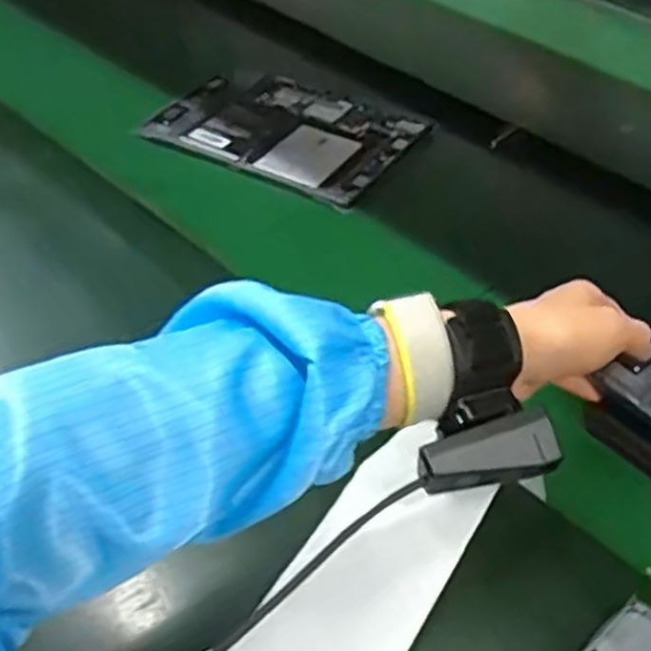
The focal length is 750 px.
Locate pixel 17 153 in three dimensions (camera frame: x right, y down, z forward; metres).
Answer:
(-0.270, -0.146, 0.747)

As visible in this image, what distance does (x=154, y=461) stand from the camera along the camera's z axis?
1.009 feet

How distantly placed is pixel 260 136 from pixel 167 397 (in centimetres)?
52.8

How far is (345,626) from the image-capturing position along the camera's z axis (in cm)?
39.7

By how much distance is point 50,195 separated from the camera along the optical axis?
0.736m

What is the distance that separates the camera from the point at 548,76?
1.213 meters

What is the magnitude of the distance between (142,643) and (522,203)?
0.492 m

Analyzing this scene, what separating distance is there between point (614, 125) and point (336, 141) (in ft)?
2.012

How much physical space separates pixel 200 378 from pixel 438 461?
0.118 m

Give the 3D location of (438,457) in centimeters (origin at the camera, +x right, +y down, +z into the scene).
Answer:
(5.5, 6.4, 35.4)

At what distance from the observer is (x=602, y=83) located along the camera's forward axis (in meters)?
1.178

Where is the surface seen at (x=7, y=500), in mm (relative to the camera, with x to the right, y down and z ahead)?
(-111, 64, 277)

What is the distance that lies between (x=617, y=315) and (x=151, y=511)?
0.848 ft

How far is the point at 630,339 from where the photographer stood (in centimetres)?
39.8

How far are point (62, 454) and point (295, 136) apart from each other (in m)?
0.562

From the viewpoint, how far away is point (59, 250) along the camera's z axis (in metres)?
0.746

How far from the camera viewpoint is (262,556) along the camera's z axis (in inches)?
18.58

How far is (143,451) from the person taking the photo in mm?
306
